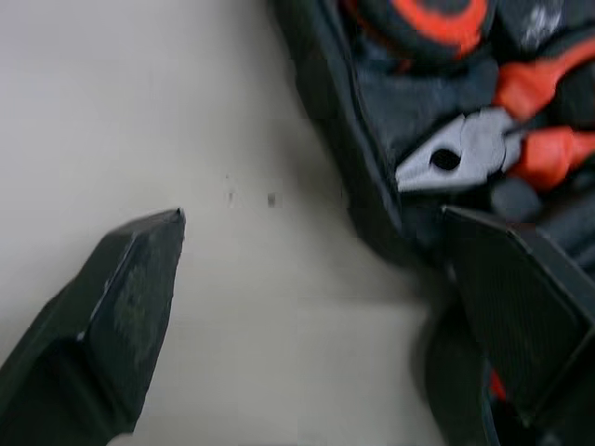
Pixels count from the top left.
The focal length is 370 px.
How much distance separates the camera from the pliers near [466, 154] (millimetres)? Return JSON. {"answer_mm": 116}
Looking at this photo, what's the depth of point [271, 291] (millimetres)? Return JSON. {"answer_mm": 104}
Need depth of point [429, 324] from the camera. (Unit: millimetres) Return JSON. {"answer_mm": 116}
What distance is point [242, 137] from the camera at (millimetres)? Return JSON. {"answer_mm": 109}
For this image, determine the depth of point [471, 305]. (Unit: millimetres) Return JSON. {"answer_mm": 83}
